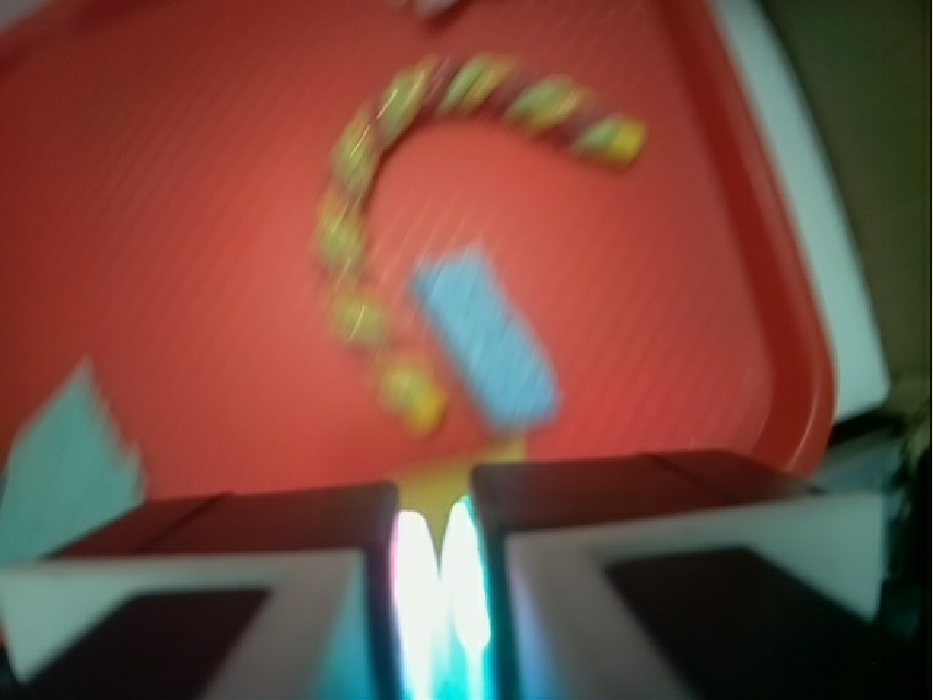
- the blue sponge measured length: 7.3 cm.
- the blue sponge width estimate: 3.0 cm.
